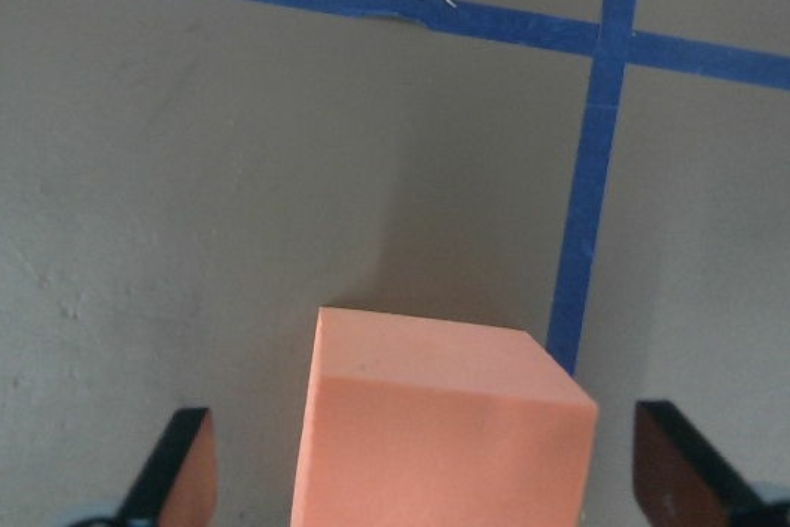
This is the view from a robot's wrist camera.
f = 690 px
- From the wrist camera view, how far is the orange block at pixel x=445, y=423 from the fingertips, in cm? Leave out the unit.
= 1.4
